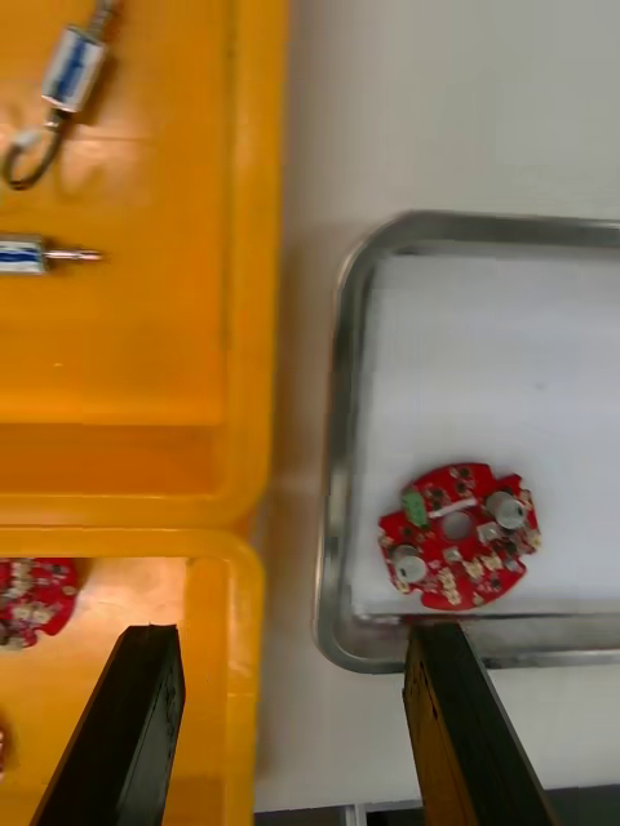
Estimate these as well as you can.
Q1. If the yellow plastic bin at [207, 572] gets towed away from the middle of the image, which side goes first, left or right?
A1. left

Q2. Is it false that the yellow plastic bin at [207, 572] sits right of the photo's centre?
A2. yes

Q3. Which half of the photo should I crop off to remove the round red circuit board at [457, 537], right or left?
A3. right

